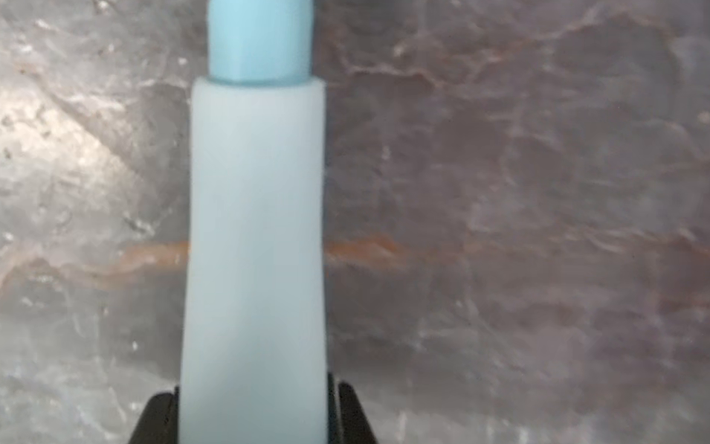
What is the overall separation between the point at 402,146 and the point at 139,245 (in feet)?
0.17

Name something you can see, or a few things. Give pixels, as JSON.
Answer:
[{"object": "blue shovel", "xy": [257, 221]}]

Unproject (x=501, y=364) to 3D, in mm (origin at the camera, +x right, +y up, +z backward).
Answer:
(28, -26, -115)

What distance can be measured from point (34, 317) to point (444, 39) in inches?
3.61

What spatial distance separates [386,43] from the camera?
0.08 metres

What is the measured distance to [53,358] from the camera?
9.9cm

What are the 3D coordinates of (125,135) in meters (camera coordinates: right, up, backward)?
(-0.039, 0.014, -0.079)

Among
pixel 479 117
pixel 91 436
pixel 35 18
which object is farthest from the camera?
pixel 91 436

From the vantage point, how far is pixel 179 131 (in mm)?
80

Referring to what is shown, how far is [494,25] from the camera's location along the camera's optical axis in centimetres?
8.1

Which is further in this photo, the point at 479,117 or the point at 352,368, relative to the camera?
the point at 352,368

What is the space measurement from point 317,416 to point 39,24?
70 millimetres

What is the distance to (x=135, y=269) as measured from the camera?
9.2 centimetres

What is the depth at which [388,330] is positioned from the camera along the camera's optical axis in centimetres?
10.7

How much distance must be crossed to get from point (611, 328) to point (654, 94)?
0.145ft

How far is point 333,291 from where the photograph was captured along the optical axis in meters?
0.10

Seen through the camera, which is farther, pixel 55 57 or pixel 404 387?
pixel 404 387

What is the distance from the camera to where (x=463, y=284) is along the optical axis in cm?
10.4
